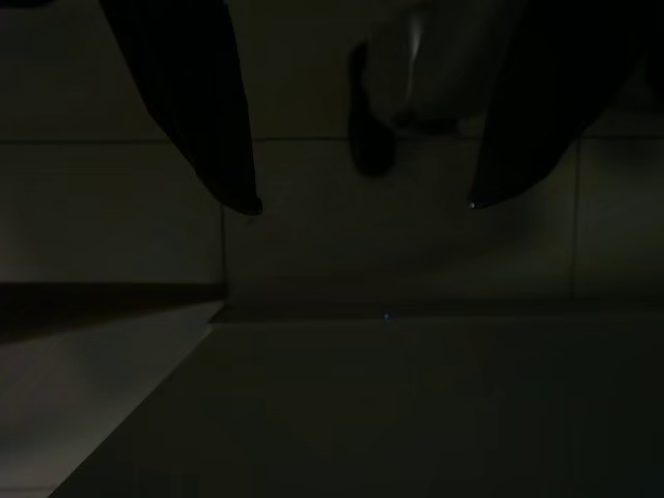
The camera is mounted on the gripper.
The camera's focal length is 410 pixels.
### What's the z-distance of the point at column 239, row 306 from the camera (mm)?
690 mm

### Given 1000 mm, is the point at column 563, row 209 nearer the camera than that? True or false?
true

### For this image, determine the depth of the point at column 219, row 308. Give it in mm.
683 mm

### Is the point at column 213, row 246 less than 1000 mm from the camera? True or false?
true

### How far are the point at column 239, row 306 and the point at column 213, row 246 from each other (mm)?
109 mm

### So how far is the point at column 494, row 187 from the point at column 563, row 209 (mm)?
676 mm

